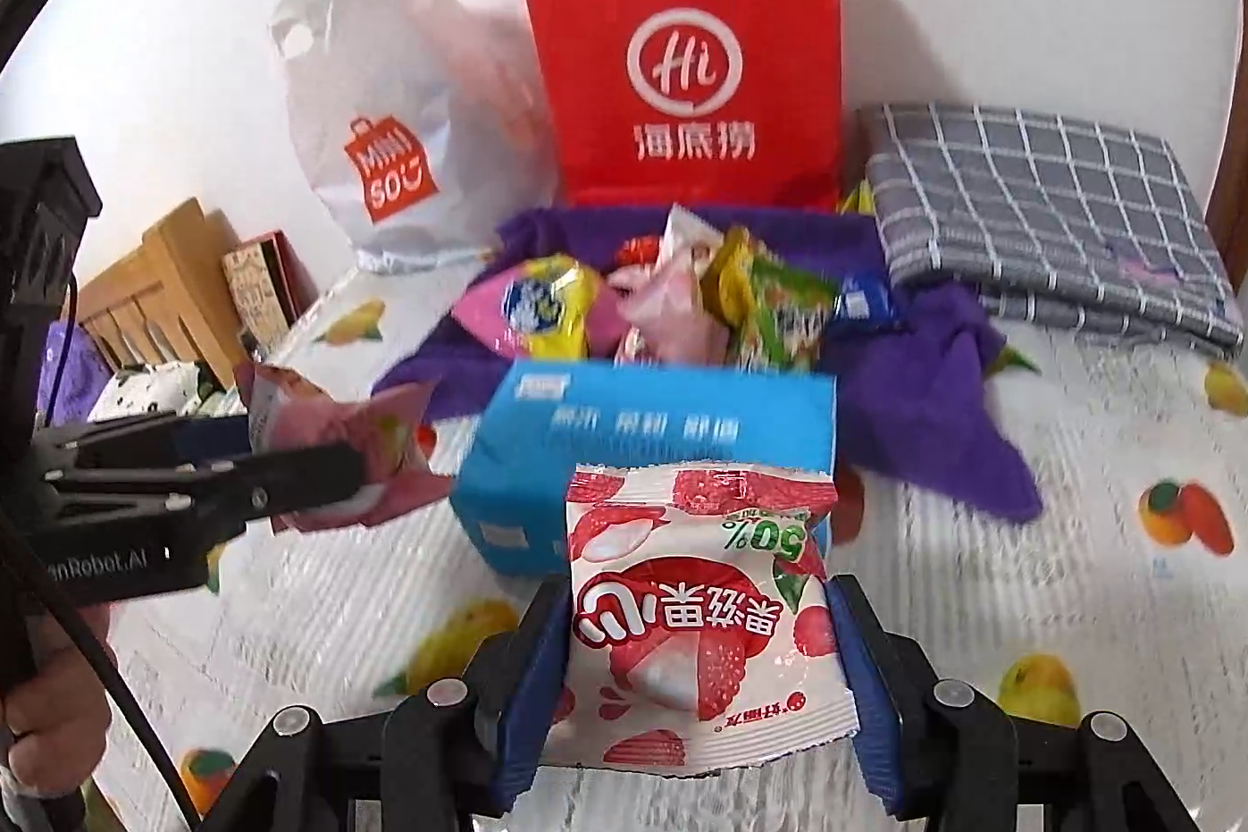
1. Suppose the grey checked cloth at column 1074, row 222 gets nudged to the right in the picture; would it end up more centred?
no
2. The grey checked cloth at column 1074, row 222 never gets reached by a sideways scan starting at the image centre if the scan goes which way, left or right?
left
